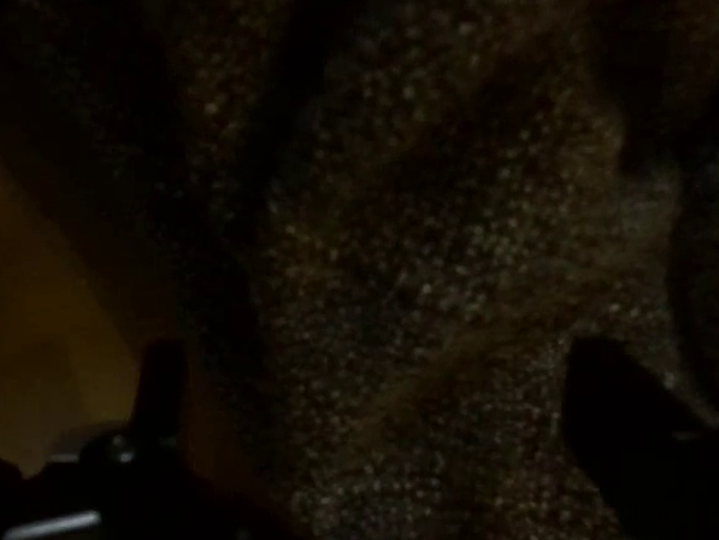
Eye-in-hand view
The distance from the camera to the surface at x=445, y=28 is 12.7 cm.
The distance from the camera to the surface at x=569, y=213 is 16.0 cm.
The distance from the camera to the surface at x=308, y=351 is 16.2 cm.
